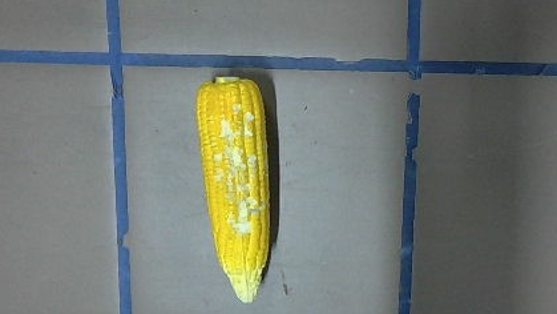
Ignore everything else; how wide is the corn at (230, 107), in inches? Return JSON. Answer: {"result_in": 1.8}
